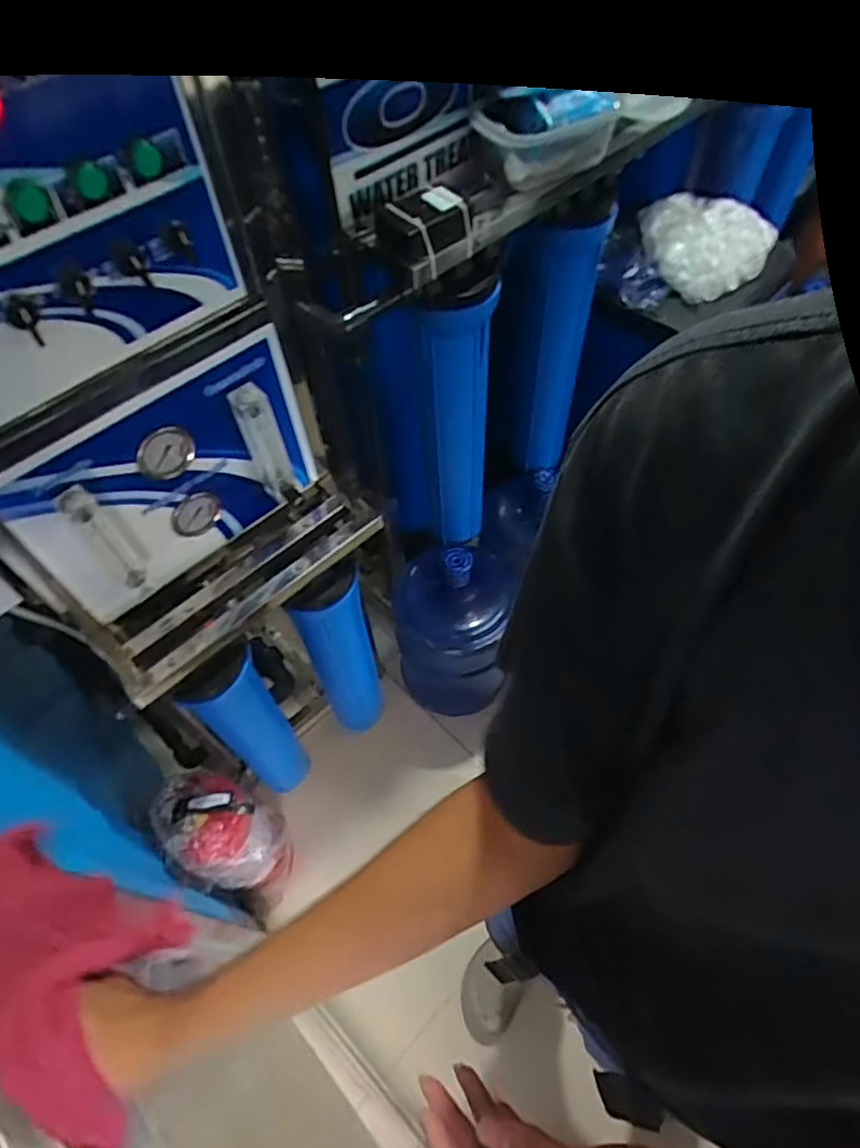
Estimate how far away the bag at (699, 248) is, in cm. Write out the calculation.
Endpoints: (640, 237), (778, 237)
Actual span: about 22.1 cm
Span in pixels = 778 - 640 = 138 px
Focal length: about 640 px
Depth = focal length * actual span / span in pixels = 640 * 22.1 / 138 = 102.5 cm
